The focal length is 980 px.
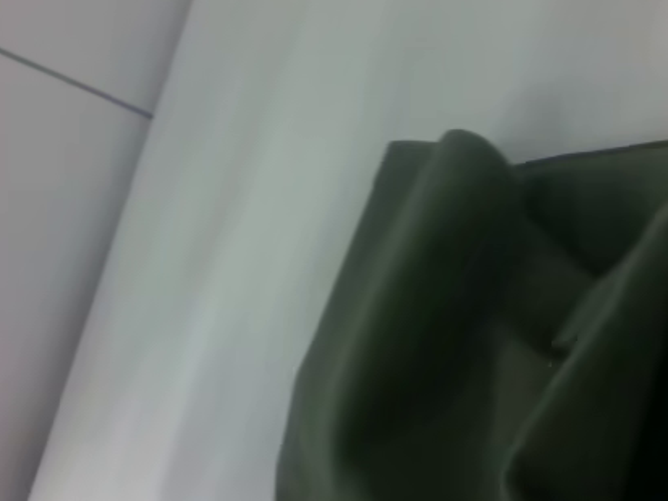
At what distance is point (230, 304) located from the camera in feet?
1.874

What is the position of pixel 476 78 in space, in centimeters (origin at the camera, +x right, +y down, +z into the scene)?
(6.1, -7.4, 42.1)

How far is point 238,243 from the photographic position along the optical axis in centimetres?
59.1

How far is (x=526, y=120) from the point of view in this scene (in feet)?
1.252

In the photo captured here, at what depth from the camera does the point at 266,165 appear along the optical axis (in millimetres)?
593

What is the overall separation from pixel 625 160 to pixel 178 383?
1.191 feet

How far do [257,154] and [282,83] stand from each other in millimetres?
47

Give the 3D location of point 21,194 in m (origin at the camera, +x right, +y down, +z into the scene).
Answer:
(-0.258, -0.046, 0.813)

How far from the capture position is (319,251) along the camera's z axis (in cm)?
49.6

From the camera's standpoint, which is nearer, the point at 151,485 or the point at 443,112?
the point at 443,112

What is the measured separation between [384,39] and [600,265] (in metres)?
0.248

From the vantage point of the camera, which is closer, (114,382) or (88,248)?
(114,382)

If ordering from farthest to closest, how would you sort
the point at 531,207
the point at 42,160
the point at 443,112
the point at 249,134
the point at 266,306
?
the point at 42,160, the point at 249,134, the point at 266,306, the point at 443,112, the point at 531,207

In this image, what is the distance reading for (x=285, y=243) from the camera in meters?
0.535

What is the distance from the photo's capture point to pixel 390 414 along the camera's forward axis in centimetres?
30.9

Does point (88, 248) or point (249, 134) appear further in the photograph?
point (88, 248)

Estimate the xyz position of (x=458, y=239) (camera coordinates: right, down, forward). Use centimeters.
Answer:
(4.0, -0.3, 31.3)

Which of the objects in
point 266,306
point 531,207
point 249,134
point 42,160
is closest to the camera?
point 531,207

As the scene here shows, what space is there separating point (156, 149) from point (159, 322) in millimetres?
191

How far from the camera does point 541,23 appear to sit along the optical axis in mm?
393

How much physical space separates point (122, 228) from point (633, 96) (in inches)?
21.61

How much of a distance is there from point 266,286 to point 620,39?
252 millimetres

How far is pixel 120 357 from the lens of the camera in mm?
705
